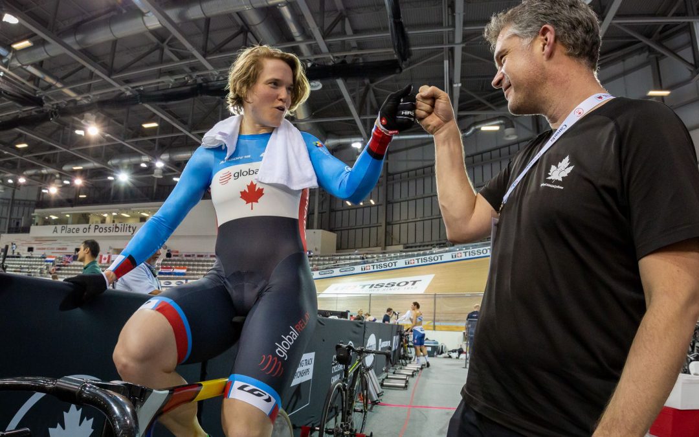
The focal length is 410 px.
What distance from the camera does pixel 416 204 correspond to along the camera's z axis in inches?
936

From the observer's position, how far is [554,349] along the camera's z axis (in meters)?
0.89

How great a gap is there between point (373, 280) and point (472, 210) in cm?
1494

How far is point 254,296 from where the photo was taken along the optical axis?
1468 mm

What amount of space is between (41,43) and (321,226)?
17.4 m

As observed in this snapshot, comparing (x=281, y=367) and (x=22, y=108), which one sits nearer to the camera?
(x=281, y=367)

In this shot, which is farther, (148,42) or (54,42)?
(148,42)

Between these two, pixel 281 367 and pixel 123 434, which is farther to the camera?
pixel 281 367

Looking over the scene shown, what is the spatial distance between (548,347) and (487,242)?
15.0 meters

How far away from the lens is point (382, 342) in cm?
780

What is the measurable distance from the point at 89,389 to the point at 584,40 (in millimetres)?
1422

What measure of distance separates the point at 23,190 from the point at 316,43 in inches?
1325

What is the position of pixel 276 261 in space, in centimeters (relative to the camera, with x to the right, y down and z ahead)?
(-27, 16, 152)

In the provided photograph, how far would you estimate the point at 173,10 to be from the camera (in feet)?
34.2

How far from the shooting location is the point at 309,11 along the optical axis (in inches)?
409

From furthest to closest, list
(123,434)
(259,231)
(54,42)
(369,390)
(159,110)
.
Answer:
(159,110)
(54,42)
(369,390)
(259,231)
(123,434)

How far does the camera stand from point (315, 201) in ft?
87.1

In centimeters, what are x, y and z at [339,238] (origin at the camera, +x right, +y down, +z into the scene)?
(-65, 130, 2655)

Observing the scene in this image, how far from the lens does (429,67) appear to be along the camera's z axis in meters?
16.4

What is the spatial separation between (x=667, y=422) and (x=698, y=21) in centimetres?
1173

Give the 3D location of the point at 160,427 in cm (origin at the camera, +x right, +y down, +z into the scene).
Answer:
(-86, 96, 188)

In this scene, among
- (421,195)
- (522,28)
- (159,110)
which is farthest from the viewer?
(421,195)

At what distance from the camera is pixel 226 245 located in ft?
5.25
